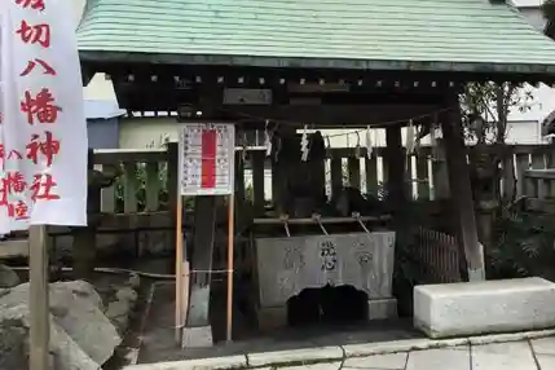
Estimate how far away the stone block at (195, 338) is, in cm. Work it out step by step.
Edge pixels: (181, 336), (212, 336)
Actual size ≈ 32.2 cm
Size in pixels = 212 - 181 = 31 px
Focal length ≈ 590 px
Depth = focal length · actual size / size in pixels = 590 · 32.2 / 31 = 612.8 cm
